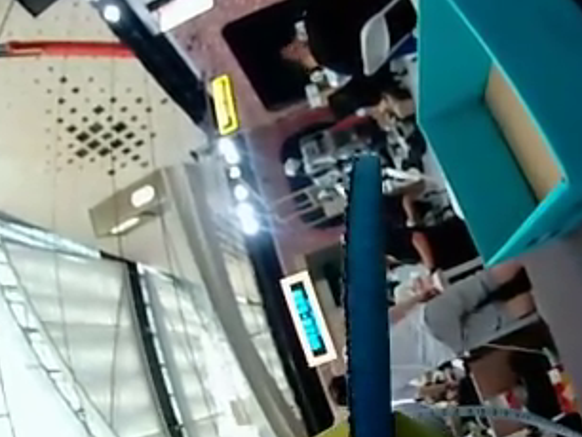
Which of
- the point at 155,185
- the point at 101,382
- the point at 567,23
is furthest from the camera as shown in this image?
the point at 155,185

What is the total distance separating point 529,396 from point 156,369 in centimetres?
542.3

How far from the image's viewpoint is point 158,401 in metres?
5.471

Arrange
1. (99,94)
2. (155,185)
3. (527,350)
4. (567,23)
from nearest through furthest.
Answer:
(567,23), (527,350), (99,94), (155,185)

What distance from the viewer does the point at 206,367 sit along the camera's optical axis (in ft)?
20.693

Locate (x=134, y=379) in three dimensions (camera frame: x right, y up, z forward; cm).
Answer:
(-246.0, -226.7, 535.2)

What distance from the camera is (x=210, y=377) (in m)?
6.231

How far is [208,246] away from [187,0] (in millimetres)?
3853

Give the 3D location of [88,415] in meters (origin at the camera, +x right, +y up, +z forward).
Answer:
(-2.798, -2.379, 4.308)

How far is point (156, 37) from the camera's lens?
565.9cm

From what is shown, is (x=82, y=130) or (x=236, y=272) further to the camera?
(x=236, y=272)

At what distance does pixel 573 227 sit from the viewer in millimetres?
478

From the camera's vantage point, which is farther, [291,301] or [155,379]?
[291,301]

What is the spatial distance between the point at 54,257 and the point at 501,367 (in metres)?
5.723

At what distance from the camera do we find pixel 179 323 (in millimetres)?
6403

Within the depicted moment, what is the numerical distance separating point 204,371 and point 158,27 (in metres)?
5.457

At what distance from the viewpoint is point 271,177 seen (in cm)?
674.7

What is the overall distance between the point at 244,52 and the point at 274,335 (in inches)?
191.61

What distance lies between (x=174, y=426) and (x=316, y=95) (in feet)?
17.237

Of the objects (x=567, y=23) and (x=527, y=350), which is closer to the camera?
(x=567, y=23)

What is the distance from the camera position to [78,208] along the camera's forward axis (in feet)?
19.407

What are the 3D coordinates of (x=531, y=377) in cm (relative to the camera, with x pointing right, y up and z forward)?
(144.1, -96.0, 197.7)

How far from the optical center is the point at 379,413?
76mm
